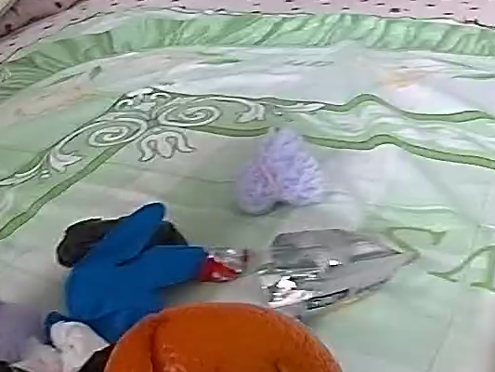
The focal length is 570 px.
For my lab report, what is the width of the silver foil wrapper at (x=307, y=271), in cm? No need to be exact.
Somewhere near 4 cm.
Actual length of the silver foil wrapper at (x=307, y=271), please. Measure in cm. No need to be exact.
Best guess, 8 cm.
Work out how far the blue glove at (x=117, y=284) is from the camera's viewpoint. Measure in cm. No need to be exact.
The blue glove at (x=117, y=284) sits about 34 cm away.
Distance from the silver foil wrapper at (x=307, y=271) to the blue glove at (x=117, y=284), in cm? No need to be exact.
It's about 11 cm.
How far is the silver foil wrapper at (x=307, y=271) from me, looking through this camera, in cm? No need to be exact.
That's 33 cm.
